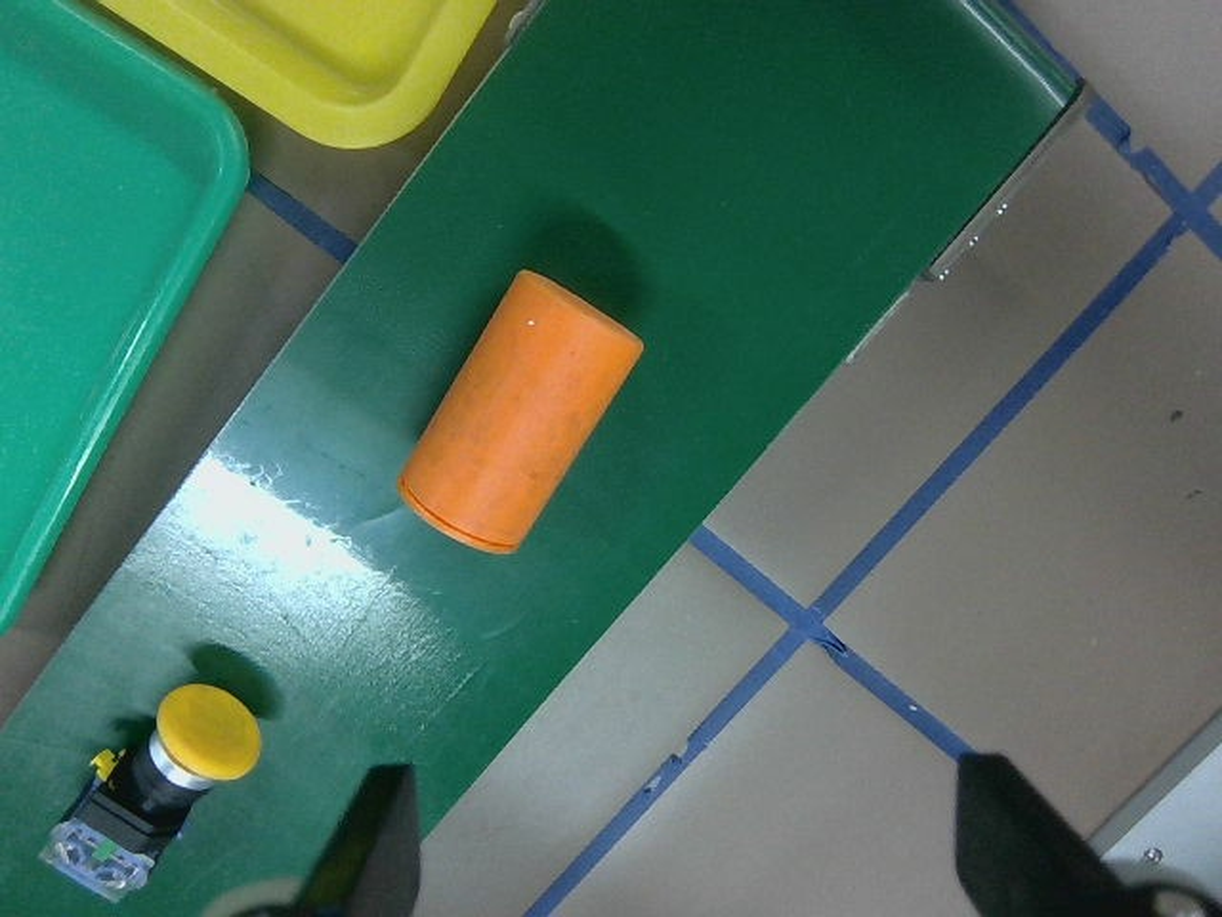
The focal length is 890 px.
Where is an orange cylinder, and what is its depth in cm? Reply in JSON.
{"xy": [541, 377], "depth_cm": 27.2}
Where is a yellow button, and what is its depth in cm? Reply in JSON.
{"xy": [205, 726], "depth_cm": 31.6}
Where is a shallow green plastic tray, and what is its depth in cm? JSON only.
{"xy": [121, 153], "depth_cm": 33.8}
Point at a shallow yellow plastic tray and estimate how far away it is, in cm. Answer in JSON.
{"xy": [350, 71], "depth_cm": 33.5}
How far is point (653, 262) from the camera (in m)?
0.295
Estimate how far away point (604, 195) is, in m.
0.289
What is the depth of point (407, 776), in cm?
14.1
